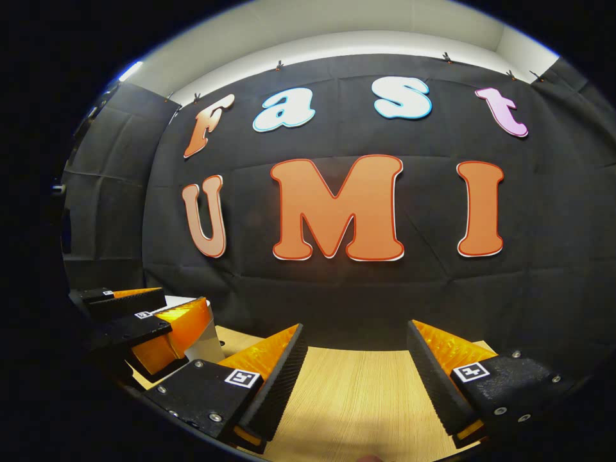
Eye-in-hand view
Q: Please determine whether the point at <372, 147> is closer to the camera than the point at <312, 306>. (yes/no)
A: yes
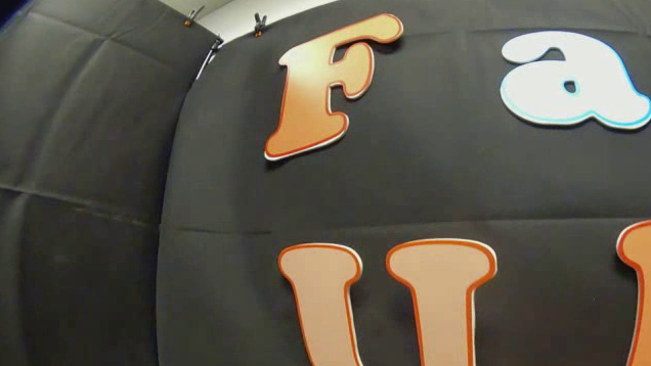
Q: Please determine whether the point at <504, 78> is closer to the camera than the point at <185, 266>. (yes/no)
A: yes
